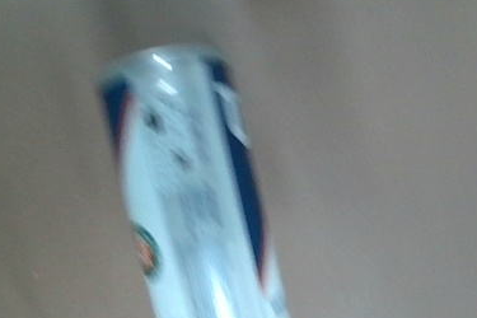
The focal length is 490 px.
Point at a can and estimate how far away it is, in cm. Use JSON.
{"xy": [207, 258], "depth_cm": 23.0}
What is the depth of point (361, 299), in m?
0.323
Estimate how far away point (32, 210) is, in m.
0.320
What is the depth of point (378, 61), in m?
0.317
